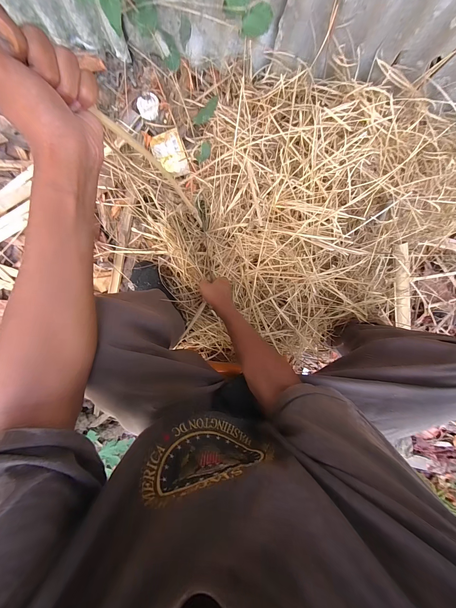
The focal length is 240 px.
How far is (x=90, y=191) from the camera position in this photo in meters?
0.246

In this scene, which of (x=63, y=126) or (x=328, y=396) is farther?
(x=328, y=396)

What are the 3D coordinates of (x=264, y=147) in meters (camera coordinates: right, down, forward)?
(0.091, -0.392, 0.600)

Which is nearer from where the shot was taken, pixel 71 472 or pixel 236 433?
pixel 71 472

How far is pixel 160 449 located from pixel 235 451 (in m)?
0.114

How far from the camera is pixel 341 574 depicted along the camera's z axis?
0.555 feet

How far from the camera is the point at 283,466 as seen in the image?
10.07 inches

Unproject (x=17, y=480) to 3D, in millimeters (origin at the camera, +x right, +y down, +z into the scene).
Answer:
(-166, 139, 190)

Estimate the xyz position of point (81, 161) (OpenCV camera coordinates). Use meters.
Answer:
(-0.136, -0.133, 0.224)

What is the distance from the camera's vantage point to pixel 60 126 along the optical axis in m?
0.200

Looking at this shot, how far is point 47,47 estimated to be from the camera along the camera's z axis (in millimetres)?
192

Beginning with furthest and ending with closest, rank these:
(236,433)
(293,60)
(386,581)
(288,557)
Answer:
(293,60) → (236,433) → (288,557) → (386,581)

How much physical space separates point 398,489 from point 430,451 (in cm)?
104.5

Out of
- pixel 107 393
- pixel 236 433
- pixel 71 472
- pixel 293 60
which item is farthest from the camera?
pixel 293 60

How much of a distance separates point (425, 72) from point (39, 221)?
81.7 cm

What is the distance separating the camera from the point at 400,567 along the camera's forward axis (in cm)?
16.1

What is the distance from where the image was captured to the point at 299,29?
505 millimetres

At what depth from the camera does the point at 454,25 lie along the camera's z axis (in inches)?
17.99

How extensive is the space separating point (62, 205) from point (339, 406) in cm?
39.0

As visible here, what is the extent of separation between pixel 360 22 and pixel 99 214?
70.4cm

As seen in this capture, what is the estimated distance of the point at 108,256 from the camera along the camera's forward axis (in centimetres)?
66.8

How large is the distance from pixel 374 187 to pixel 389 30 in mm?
299

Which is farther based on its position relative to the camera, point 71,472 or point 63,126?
point 71,472
